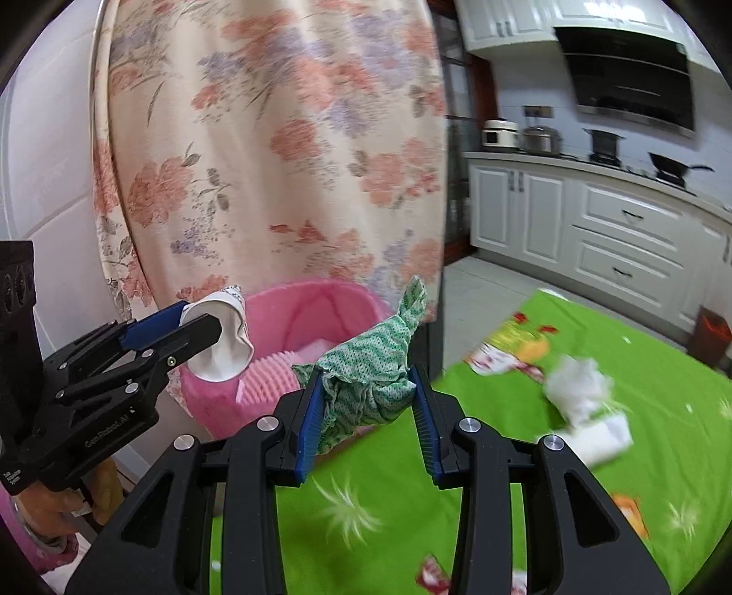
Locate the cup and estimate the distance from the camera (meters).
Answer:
(224, 339), 0.153 meters

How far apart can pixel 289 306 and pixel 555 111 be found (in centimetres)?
221.8

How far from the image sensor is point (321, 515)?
0.608 ft

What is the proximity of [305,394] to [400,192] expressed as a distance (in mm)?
530

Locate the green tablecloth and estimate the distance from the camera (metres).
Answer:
(412,504), 0.186 metres

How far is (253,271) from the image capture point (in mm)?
451

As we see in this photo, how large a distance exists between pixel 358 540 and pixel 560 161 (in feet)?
5.67

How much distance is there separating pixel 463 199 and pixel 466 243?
13.98 inches

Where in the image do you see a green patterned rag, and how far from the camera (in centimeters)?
(371, 371), 10.8 centimeters

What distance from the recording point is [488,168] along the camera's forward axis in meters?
1.57

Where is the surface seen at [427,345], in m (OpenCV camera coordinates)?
(0.176, 0.126, 0.811)

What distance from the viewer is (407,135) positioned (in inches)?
19.94

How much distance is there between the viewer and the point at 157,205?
295 millimetres

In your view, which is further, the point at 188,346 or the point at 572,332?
the point at 572,332

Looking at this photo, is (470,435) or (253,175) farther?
(253,175)

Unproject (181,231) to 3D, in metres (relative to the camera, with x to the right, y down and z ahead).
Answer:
(-0.264, -0.100, 0.328)

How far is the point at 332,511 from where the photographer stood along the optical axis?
18.7 cm

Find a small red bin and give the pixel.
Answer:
(712,330)

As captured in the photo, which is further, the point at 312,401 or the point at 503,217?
the point at 503,217

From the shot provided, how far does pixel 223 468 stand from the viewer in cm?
6.0

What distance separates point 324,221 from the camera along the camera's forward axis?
444 millimetres
